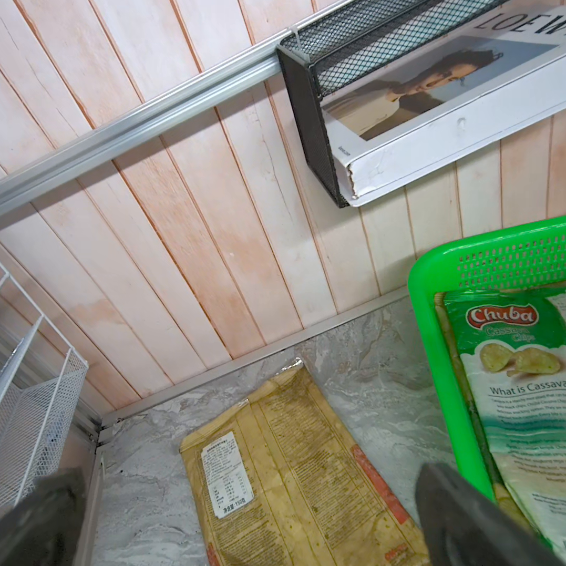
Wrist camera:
[request] Is the tan bag @ column 314, row 523 on the gripper's right or left side?
A: left B: right
[reply] B
[request] In the wrist image, what vertical offset does the tan bag @ column 314, row 523 have from the end effector's pointing axis?
A: 11.8 inches down B: 11.8 inches up
[reply] A
[request] How deep is the tan bag @ column 314, row 523 relative to the fingertips, in the gripper's pointing direction?
A: 6.3 inches B: 1.7 inches C: 2.6 inches D: 4.1 inches
[reply] A
